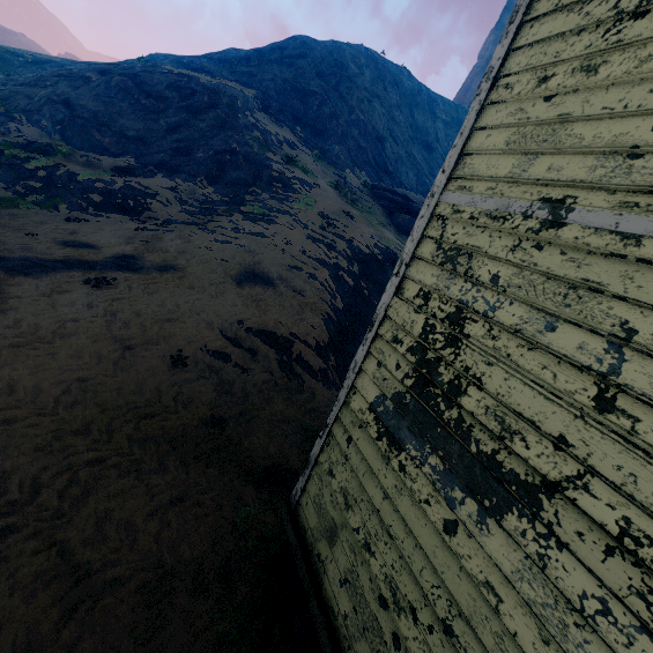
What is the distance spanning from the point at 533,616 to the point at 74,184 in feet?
70.8

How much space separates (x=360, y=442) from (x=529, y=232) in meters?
2.40

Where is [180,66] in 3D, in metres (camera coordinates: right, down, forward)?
(-14.58, -25.87, 37.17)

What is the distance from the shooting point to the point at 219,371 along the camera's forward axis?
8686mm

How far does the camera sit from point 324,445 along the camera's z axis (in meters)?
4.34

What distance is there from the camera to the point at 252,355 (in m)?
9.63

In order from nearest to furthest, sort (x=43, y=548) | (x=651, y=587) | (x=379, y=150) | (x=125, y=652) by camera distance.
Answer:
(x=651, y=587), (x=125, y=652), (x=43, y=548), (x=379, y=150)

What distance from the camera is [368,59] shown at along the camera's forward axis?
42.4 m

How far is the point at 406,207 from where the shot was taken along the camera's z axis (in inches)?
1138

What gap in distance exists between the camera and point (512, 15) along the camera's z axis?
3.31 m

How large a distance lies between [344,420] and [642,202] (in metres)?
3.04

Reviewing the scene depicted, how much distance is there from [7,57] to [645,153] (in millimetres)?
54489

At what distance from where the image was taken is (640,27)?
2356 mm

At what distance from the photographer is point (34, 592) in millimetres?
3611

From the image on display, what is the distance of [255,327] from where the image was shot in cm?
1038

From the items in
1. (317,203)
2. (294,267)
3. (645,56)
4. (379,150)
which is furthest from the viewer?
(379,150)

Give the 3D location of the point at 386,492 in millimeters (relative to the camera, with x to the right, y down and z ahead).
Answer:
(531, 1488, 3275)

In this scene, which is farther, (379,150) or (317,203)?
(379,150)

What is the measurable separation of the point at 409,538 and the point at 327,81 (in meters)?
43.1

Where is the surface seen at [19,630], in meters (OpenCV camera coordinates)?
(-2.87, 2.84, 3.29)

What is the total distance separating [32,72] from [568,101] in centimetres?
5021

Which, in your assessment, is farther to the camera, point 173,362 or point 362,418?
point 173,362
